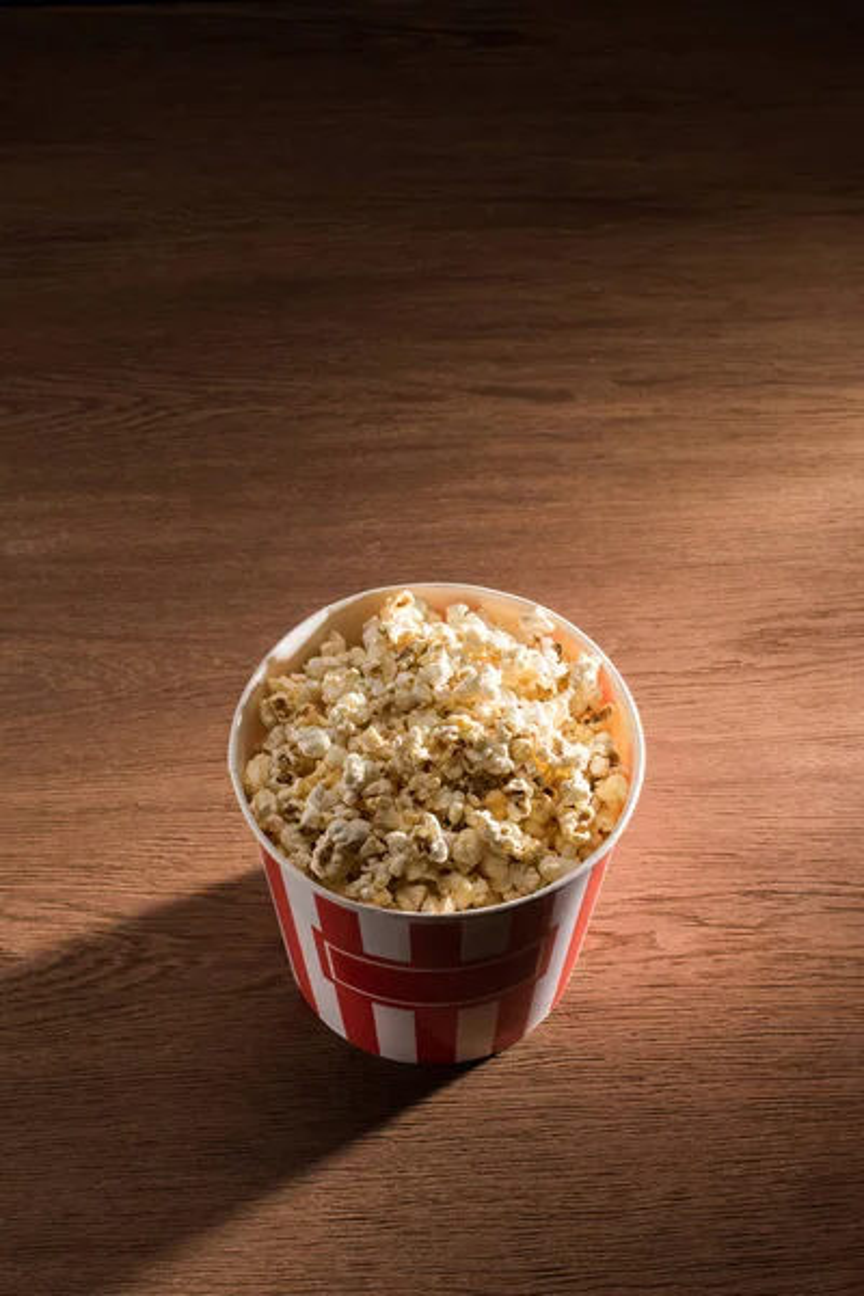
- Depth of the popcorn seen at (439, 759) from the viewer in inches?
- approximately 36.3 inches
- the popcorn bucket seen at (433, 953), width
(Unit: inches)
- approximately 5.7 inches
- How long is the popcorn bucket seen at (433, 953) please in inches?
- approximately 8.3 inches
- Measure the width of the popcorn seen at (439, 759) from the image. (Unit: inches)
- approximately 6.4 inches
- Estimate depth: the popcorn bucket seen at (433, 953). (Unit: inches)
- approximately 35.6 inches
